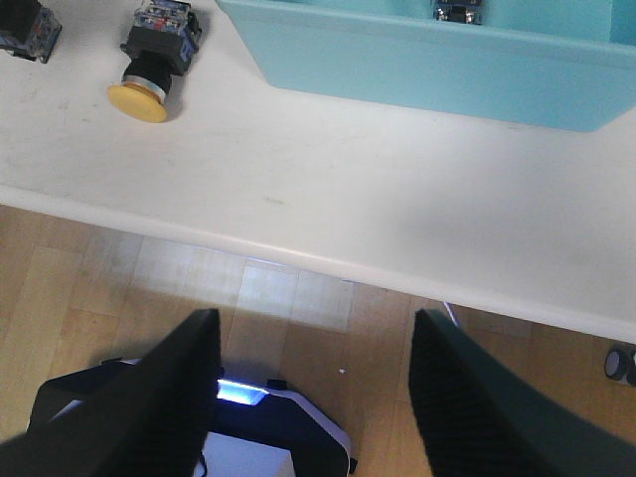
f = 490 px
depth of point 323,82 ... 312 millimeters
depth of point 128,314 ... 1055 millimeters
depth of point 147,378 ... 81 millimeters
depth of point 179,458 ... 86 millimeters
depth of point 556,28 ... 323 millimeters
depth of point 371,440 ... 958 millimeters
